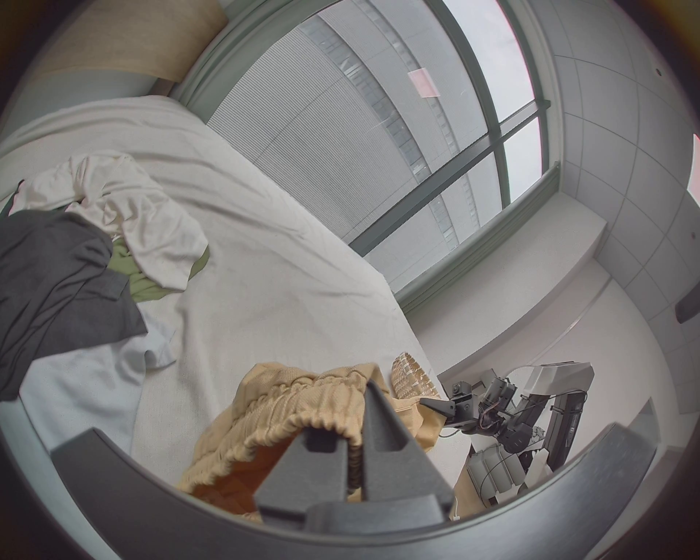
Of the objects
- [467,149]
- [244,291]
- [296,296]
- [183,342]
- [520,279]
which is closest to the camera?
[183,342]

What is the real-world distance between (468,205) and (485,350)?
4.958 feet

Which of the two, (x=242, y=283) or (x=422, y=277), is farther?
(x=422, y=277)

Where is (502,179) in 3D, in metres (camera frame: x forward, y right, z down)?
(1.392, 1.516, -0.993)

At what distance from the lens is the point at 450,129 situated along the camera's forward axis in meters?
1.086

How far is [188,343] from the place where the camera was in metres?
0.194

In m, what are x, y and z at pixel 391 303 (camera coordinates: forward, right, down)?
(1.294, 0.300, 0.165)

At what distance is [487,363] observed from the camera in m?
1.878

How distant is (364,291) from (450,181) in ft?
3.680

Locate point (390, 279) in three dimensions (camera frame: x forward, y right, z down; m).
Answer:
(1.827, 0.407, -0.004)

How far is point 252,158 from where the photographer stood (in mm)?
903

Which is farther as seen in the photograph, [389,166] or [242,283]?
[389,166]

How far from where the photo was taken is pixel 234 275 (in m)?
0.337

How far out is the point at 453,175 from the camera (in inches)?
47.96

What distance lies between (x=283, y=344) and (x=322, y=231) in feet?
2.740

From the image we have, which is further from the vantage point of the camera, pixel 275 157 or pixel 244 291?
pixel 275 157

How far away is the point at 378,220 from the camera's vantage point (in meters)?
1.479

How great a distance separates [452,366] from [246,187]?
2145mm

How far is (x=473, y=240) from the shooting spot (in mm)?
1634

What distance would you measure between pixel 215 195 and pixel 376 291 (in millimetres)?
949

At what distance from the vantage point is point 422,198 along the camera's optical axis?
1.313 metres

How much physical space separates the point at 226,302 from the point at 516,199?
2.468 meters

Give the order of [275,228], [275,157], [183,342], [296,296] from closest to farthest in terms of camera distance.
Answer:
[183,342]
[296,296]
[275,228]
[275,157]
